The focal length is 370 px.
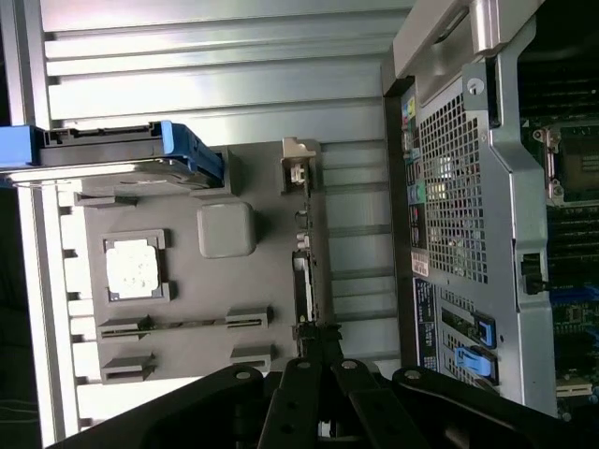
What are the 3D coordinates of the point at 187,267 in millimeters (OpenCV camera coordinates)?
(-100, 35, 331)

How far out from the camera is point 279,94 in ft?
1.10

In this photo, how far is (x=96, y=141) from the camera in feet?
0.60

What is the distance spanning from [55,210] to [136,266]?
10.0cm

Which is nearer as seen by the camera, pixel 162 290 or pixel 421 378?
pixel 421 378

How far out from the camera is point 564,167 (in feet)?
1.05

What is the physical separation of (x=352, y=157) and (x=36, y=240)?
300mm

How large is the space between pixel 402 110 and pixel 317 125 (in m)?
0.07

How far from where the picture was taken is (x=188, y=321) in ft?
1.09

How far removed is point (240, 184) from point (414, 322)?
0.20 m

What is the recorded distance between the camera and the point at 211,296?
332 mm

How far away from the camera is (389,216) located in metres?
0.34

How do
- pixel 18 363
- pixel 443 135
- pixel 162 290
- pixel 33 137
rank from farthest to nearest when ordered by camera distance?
pixel 18 363, pixel 162 290, pixel 443 135, pixel 33 137

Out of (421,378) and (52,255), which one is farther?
(52,255)

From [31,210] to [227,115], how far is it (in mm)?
200

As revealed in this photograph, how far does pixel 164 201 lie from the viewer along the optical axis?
0.33 metres

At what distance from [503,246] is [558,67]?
0.24m

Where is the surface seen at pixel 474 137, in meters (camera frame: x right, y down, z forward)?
(0.097, -0.051, 0.203)

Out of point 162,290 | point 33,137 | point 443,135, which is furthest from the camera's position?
point 162,290

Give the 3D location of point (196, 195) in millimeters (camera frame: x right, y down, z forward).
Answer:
(-82, -27, 294)

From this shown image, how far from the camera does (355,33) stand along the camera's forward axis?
13.07 inches

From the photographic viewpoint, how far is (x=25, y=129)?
0.577 feet

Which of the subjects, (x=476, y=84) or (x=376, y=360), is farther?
(x=376, y=360)
